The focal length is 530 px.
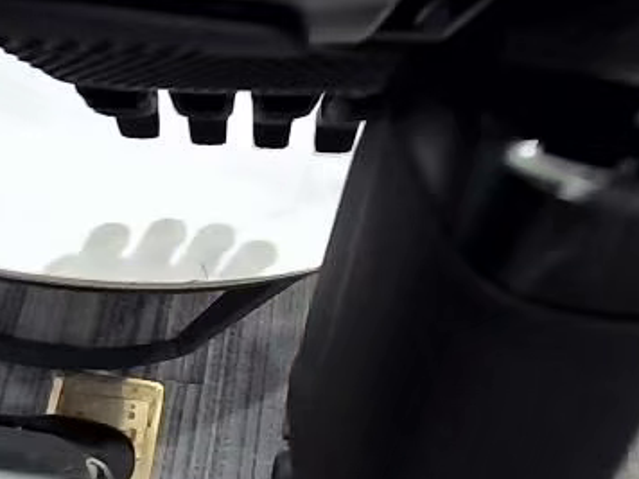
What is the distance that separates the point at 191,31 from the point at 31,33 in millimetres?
20

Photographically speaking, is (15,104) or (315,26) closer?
(315,26)

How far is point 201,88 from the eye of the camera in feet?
0.259

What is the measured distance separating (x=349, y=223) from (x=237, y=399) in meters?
0.720

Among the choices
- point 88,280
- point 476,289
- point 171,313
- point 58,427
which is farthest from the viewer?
point 171,313

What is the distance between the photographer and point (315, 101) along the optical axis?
110 millimetres

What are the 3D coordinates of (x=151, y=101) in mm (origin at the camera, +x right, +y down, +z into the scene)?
(-41, -34, 124)

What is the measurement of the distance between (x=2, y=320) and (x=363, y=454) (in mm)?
701

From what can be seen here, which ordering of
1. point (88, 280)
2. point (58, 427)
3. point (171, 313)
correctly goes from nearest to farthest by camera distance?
point (88, 280) → point (58, 427) → point (171, 313)

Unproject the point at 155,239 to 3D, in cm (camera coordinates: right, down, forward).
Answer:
(-9.6, 0.0, 30.3)

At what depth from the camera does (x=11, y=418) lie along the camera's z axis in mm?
626

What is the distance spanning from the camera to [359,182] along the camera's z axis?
0.068m

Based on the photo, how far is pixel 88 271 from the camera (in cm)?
28.4

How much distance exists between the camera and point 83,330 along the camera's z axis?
674 millimetres

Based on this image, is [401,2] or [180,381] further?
[180,381]

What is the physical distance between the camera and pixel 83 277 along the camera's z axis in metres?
0.282

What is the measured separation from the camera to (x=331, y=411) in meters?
0.071

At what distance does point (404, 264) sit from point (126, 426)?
69.3 centimetres

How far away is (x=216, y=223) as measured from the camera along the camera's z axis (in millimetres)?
320

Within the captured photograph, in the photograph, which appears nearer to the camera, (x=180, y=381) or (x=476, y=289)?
(x=476, y=289)

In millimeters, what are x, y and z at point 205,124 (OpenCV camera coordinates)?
(-30, -30, 135)

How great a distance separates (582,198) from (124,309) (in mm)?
722
